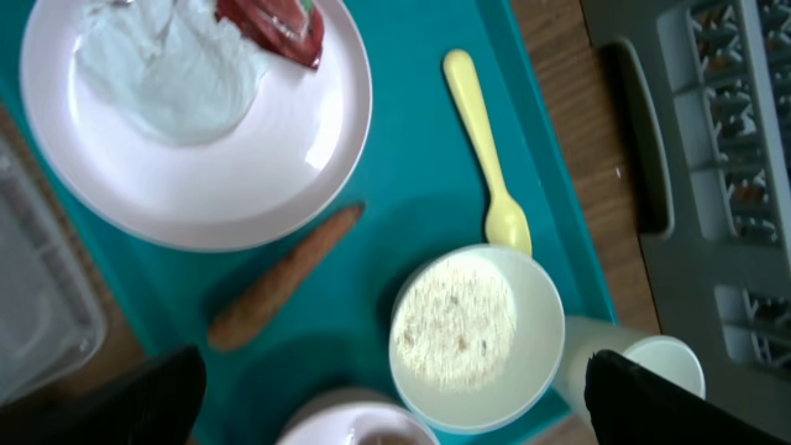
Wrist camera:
Prompt: To slide the white cup at (660, 352) until it touches the yellow spoon at (507, 221), which way, left or right, must the white cup at (660, 352) be pushed as seen in the image?
Response: left

Prompt: From the camera's view, is the claim 'the yellow spoon at (507, 221) is not left of the white cup at (660, 352)' mistaken?
Response: yes

